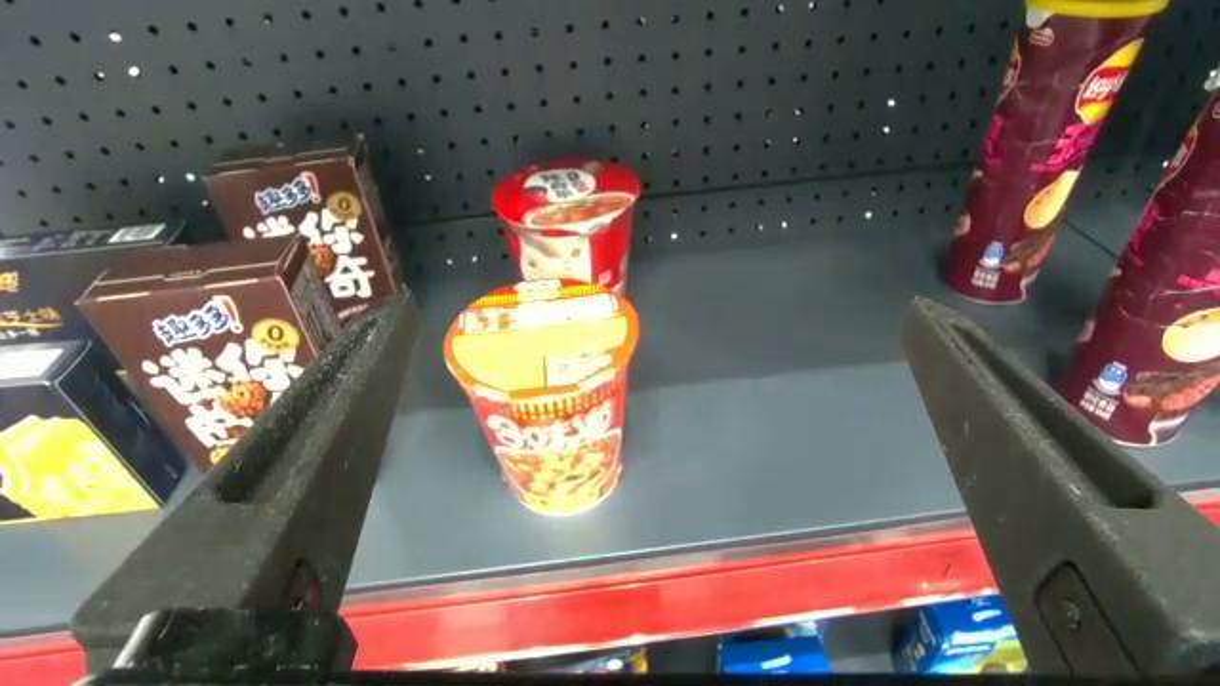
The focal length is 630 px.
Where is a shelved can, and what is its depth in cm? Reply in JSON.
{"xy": [1077, 44], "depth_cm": 35.1}
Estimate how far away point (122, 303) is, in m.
0.27
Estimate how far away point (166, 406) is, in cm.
30.7
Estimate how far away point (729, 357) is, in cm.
43.5
